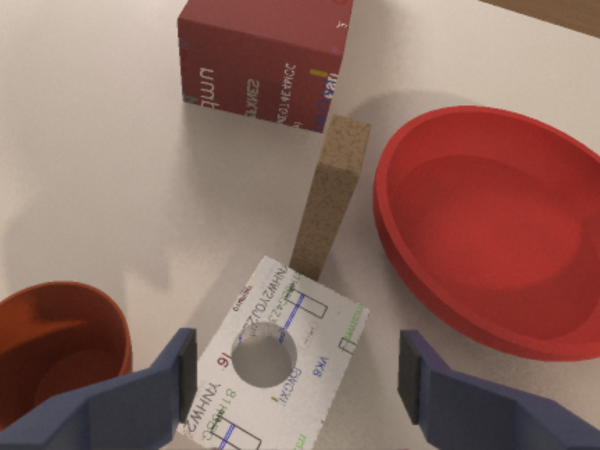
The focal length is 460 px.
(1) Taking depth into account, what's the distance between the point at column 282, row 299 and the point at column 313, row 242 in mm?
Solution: 28 millimeters
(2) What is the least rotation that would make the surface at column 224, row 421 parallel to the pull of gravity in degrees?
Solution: 90 deg
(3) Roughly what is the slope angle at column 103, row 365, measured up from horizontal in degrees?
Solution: 0 deg
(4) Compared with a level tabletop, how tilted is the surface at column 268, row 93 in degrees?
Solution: 90 deg
